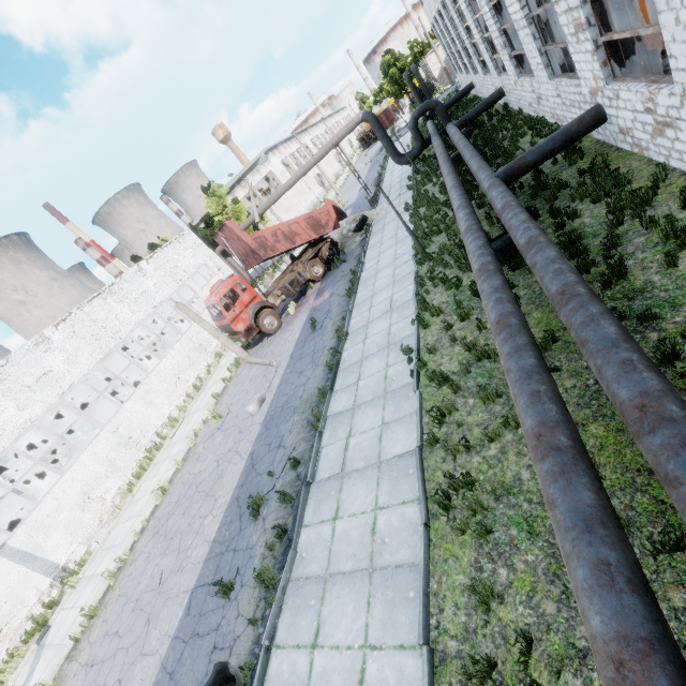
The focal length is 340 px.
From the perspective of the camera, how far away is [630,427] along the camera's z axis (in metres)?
3.64

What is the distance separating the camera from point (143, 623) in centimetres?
875

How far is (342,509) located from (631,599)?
16.7ft

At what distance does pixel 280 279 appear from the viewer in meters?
20.7

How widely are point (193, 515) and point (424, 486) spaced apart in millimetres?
8440

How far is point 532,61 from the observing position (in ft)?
41.6

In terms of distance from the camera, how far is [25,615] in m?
13.0

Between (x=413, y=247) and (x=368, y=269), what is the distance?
284 cm

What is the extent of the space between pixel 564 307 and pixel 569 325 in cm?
37

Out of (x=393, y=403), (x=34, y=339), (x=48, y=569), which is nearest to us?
(x=393, y=403)

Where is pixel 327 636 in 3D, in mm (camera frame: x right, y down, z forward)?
(-245, 4624, 5410)

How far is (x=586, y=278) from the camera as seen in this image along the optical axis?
705 cm

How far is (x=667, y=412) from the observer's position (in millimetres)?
3389

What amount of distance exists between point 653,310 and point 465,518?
4.57 metres

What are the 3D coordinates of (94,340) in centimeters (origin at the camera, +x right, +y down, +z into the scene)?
(-1385, -15, 1914)

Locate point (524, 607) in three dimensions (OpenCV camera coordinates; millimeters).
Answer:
(2168, 3153, 4094)

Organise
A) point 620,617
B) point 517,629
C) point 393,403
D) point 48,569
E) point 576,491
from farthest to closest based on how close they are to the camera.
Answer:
point 48,569
point 393,403
point 517,629
point 576,491
point 620,617

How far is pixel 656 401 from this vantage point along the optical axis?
138 inches

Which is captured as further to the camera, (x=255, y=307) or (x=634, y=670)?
(x=255, y=307)

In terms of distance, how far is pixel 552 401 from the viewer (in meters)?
4.32

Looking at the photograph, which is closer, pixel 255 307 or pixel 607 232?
pixel 607 232

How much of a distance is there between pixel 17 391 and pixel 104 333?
5054mm

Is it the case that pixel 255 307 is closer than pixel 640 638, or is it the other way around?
pixel 640 638
